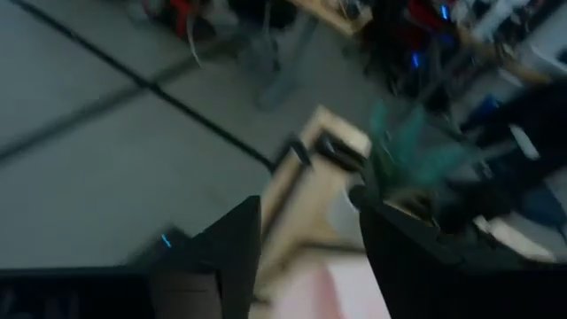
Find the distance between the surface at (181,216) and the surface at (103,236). about 0.32 metres
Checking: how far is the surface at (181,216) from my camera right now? about 1.34 metres
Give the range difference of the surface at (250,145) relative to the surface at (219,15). about -0.67 metres
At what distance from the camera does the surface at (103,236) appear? about 1.16 metres
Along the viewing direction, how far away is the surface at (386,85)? about 3.32 metres
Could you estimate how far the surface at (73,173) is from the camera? about 1.28 metres
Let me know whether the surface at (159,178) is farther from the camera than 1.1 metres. yes
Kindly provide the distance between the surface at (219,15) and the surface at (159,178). about 1.73 metres
